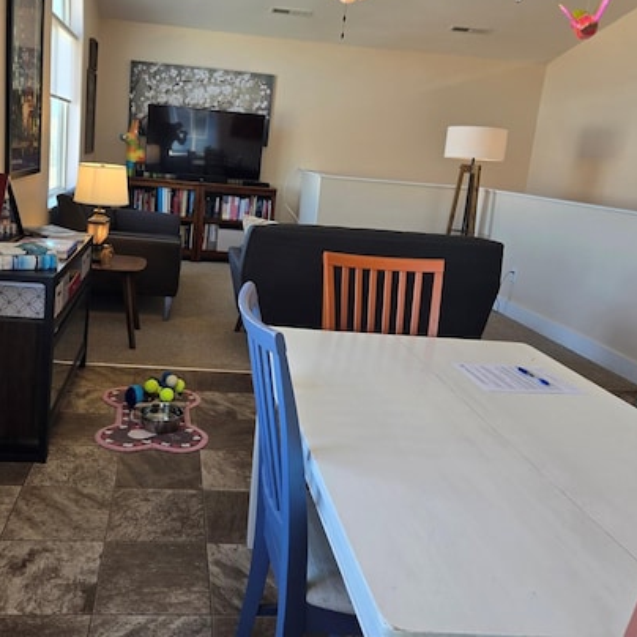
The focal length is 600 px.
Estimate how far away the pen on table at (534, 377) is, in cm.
165.1
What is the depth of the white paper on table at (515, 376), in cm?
160.1
